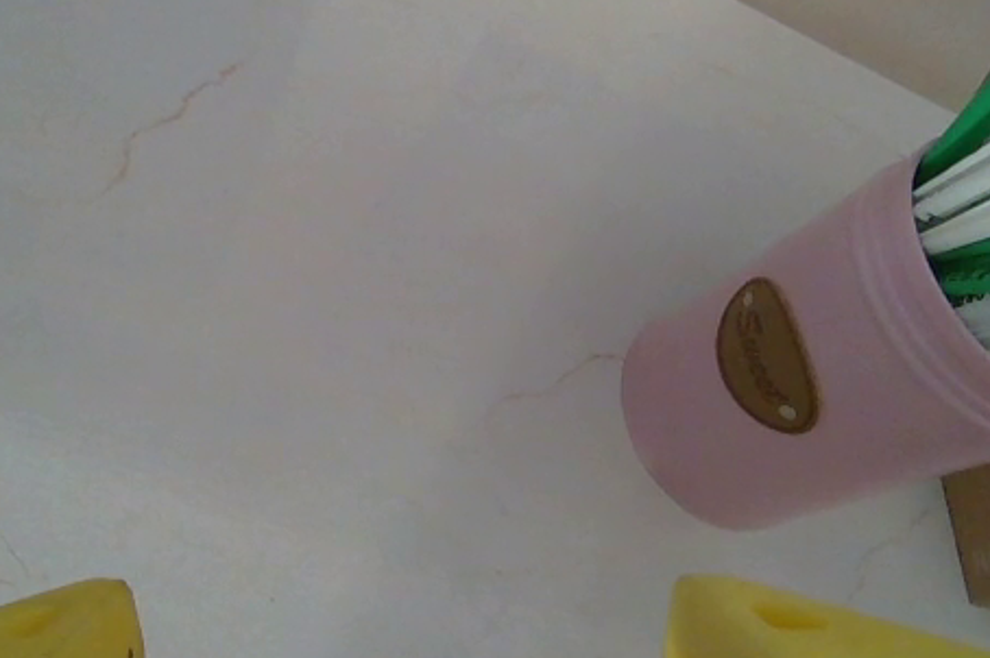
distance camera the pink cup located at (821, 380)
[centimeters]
~28.5 cm
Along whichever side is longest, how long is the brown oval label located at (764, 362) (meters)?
~0.054 m
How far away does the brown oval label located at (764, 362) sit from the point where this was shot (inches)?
~12.0 in
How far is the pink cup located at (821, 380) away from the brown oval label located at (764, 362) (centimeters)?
~2.2 cm
